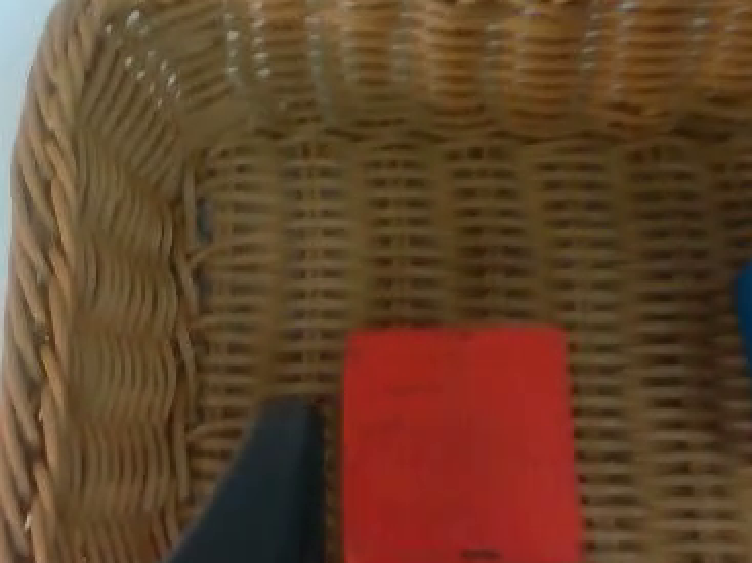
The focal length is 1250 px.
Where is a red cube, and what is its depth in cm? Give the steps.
Location: (460, 451)
Endpoints: (343, 451), (572, 451)
Size in the image = 572 - 343 = 229 px
Physical size ≈ 4.8 cm
Distance from the camera = focal length * physical size / size in the image = 1250 * 4.8 / 229 = 26.2 cm
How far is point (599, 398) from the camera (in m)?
0.321
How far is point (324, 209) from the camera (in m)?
0.339
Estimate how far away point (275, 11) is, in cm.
31.7
